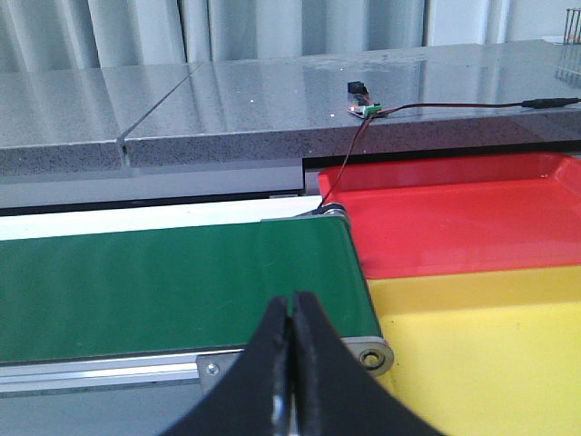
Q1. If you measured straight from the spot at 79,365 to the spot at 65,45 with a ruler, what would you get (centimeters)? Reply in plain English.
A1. 108.8 centimetres or so.

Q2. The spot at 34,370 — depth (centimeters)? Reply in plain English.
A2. Approximately 26.3 centimetres.

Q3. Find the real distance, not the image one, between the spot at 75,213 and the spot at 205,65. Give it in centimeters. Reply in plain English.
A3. Straight line: 56.0 centimetres.

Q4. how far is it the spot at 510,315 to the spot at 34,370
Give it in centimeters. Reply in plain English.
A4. Somewhere around 34.5 centimetres.

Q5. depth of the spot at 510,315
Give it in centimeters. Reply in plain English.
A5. Its depth is about 36.7 centimetres.

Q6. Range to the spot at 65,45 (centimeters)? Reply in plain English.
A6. 112.9 centimetres, roughly.

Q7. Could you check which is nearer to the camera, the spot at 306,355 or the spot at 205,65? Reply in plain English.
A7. The spot at 306,355, by the look of it.

